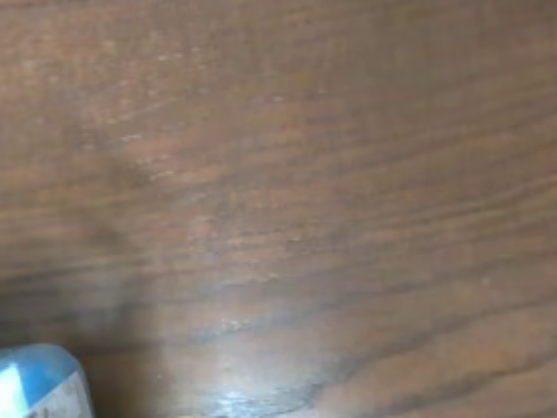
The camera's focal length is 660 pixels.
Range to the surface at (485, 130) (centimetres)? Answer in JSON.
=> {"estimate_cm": 25.4}
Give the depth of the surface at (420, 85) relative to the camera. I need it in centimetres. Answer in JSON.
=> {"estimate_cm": 25.6}
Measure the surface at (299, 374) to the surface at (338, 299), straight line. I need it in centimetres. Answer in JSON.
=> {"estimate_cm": 3.4}
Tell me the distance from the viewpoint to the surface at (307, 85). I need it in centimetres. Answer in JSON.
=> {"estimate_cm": 26.0}
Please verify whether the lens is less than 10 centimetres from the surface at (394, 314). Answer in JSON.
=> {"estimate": false}
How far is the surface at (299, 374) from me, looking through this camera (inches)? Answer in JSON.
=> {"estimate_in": 10.4}
